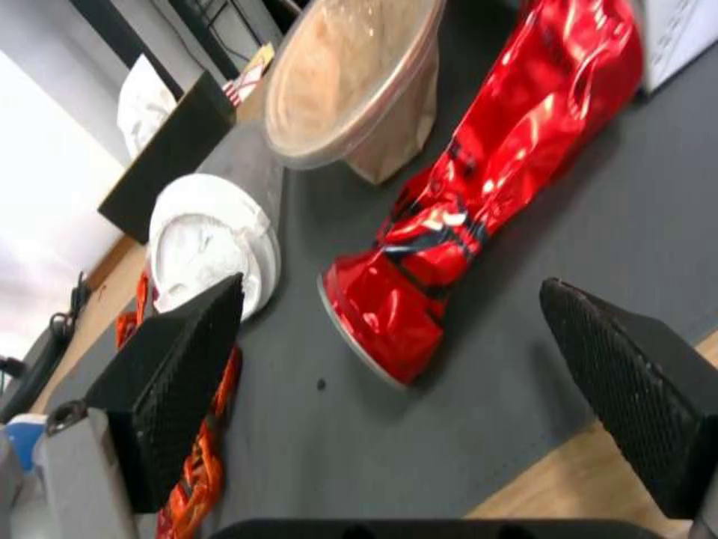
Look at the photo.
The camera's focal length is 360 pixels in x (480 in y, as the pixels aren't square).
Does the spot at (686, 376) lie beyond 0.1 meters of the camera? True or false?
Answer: False
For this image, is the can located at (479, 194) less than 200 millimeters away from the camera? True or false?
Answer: True
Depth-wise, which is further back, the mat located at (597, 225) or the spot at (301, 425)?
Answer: the spot at (301, 425)
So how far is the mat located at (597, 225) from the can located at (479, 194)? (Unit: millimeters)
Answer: Roughly 55 millimeters.
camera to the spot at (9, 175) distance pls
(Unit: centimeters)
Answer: Its depth is about 58.7 centimeters.
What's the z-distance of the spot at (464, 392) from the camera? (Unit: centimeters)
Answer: Looks like 15.1 centimeters.
